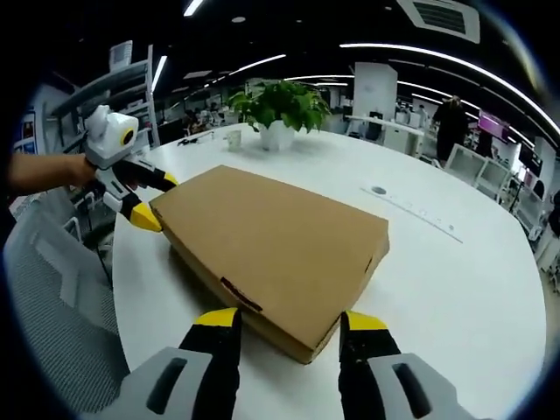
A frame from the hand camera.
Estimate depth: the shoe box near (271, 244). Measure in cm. 14.6 centimetres
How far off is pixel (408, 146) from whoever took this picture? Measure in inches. 94.8 inches
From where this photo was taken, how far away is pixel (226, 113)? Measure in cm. 474.3 centimetres
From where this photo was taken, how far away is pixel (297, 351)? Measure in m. 0.098 metres
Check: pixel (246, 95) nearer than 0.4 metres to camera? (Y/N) N
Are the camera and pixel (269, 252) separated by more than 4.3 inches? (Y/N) Y
